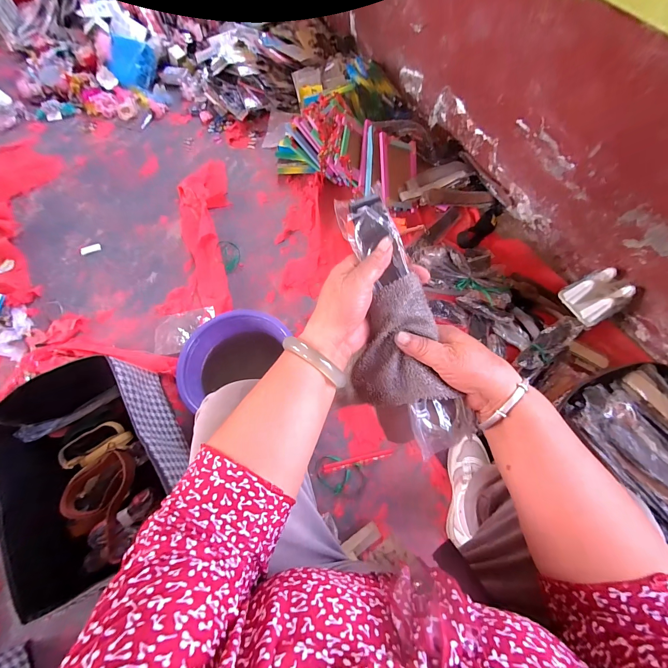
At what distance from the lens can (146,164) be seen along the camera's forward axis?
3.978ft

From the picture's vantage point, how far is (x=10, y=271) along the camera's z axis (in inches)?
39.72

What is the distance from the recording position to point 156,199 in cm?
112.0

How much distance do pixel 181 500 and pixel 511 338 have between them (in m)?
0.890

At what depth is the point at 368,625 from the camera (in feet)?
0.722

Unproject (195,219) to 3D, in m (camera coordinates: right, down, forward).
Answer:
(-0.482, -0.401, 1.086)

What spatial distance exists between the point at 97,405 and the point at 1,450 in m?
0.175

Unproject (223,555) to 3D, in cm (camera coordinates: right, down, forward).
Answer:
(-8.4, 16.9, 23.7)

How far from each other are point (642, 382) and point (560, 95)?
72.0 cm

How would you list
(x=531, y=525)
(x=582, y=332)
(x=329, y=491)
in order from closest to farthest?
(x=531, y=525) < (x=329, y=491) < (x=582, y=332)

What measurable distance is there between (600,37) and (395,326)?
2.895ft

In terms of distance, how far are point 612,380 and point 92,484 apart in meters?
1.202

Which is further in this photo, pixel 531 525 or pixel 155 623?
pixel 531 525

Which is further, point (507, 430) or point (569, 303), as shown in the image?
point (569, 303)

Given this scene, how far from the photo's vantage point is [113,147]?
48.78 inches

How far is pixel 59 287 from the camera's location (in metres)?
0.991

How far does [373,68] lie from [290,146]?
1.871 ft

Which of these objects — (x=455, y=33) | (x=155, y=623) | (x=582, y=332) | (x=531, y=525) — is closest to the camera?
(x=155, y=623)

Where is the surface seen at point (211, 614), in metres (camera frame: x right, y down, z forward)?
(-0.079, 0.181, 0.201)

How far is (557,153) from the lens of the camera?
33.24 inches

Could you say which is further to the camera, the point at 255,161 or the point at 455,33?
the point at 255,161

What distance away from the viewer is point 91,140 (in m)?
1.250

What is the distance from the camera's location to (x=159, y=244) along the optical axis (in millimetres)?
1054
